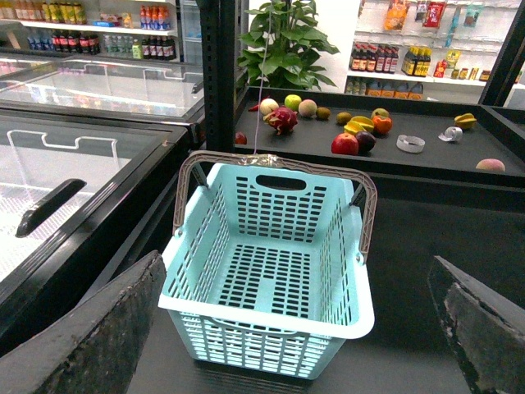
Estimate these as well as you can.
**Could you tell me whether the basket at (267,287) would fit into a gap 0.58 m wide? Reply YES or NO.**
YES.

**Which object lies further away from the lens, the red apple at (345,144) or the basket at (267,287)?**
The red apple.

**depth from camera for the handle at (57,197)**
Roughly 635 mm.

